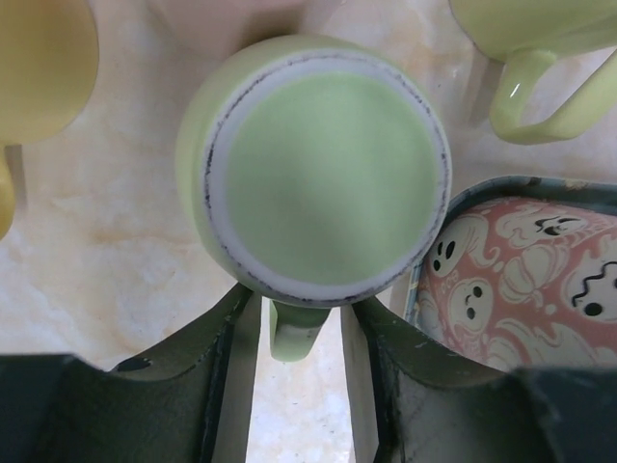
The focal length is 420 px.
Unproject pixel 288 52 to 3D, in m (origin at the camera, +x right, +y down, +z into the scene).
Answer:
(-0.004, -0.036, 0.082)

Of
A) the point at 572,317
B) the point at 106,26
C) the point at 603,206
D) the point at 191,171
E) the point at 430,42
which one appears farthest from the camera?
the point at 603,206

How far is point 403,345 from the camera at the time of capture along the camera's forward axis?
0.09 m

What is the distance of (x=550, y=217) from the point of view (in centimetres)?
15.5

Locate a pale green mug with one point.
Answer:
[559, 58]

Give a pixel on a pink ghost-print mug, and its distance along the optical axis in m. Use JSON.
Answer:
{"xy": [559, 280], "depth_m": 0.126}

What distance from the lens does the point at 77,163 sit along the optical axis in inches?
6.90

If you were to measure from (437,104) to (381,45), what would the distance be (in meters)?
0.04

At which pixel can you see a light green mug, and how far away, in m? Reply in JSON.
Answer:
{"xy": [322, 177], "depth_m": 0.088}

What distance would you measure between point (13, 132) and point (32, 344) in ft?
0.33

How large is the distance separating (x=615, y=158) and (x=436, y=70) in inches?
4.32

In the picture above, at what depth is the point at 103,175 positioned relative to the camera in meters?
0.18

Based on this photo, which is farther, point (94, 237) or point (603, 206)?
point (603, 206)

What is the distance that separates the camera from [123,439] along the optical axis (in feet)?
0.13

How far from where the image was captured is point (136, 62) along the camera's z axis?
0.558 feet

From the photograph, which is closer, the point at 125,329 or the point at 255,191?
the point at 255,191

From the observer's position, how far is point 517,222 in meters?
0.16

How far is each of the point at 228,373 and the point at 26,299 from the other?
161 mm

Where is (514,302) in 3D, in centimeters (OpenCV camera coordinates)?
(6.7, 2.3, 13.6)

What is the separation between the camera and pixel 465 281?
16.4 centimetres
